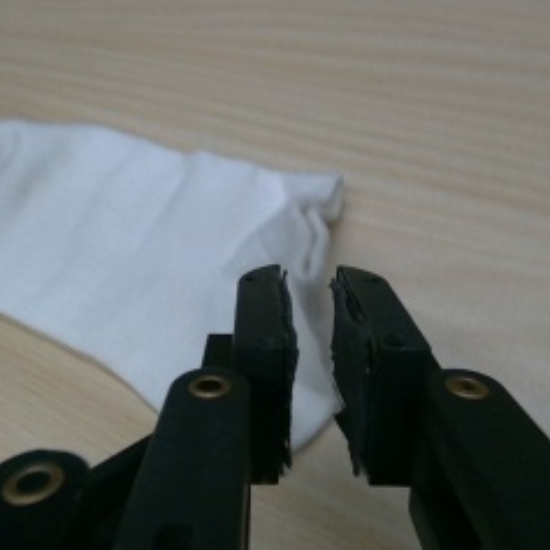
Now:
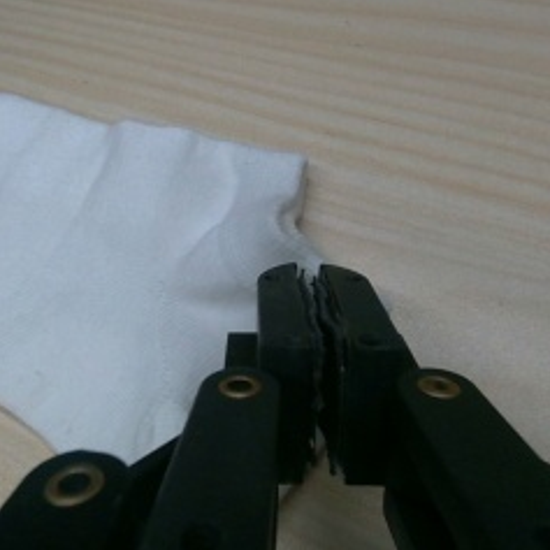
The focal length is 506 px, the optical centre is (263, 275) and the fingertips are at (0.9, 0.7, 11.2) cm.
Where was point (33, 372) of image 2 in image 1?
[124, 337]
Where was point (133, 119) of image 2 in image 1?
[204, 148]
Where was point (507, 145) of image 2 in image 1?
[498, 157]
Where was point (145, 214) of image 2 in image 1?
[211, 218]
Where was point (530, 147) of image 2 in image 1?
[517, 158]
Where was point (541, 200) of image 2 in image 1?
[526, 199]
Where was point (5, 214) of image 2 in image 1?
[100, 216]
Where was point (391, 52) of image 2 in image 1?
[405, 87]
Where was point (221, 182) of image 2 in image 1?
[273, 195]
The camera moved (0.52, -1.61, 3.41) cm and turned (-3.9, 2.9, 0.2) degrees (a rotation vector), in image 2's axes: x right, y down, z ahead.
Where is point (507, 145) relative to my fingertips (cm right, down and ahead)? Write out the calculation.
Match in image 1: (498, 157)
Lens distortion: small
With the camera's turn undone = (498, 157) rotated by (3.9, -2.9, -0.2) degrees = (471, 122)
Disparity in x = 471 - 507 = -36 px
Pixels from centre = 471 - 263 = 208 px
Depth = (focal length * move right - pixels from centre * move ahead) / disparity = (506 * 0.52 - 208 * 3.41) / (-36) = (263.12 - 709.28) / (-36) = -446.16 / (-36) = 12.4 cm
Right of the camera = (x - centre x) * depth / focal length = (507 - 263) * 12.4 / 506 = 6.0 cm
Down from the camera = (y - centre y) * depth / focal length = (145 - 275) * 12.4 / 506 = -3.2 cm
From the fingertips = (right, down, depth) - fingertips = (6.0, -3.2, 12.4) - (0.9, 0.7, 11.2) = (5.1, -3.9, 1.2) cm
Would closing now pinch that exact spot? no
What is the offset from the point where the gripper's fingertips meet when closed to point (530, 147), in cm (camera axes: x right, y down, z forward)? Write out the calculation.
Match in image 1: (517, 158)
Lens distortion: small
With the camera's turn undone = (517, 158) rotated by (3.9, -2.9, -0.2) degrees = (489, 123)
Disparity in x = 489 - 530 = -41 px
Pixels from centre = 489 - 263 = 226 px
Depth = (focal length * move right - pixels from centre * move ahead) / disparity = (506 * 0.52 - 226 * 3.41) / (-41) = (263.12 - 770.66) / (-41) = -507.54 / (-41) = 12.4 cm
Right of the camera = (x - centre x) * depth / focal length = (530 - 263) * 12.4 / 506 = 6.5 cm
Down from the camera = (y - centre y) * depth / focal length = (147 - 275) * 12.4 / 506 = -3.1 cm
From the fingertips = (right, down, depth) - fingertips = (6.5, -3.1, 12.4) - (0.9, 0.7, 11.2) = (5.6, -3.8, 1.2) cm
Would closing now pinch that exact spot? no
